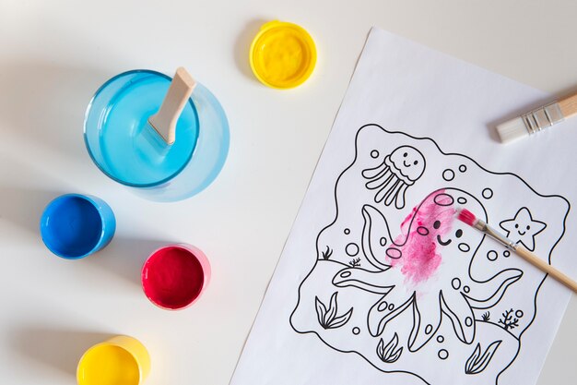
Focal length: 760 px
Query: Estimate depth: the red paint container seen at (x=175, y=276).
Result: around 52.4 cm
Query: What width must the gripper clear to close on the yellow paint pot seen at (x=282, y=54)?
Result: around 4.8 cm
Query: Can the hand, opened 20 cm, get around the blue plastic cup seen at (x=156, y=157)? (Y/N)
Result: Y
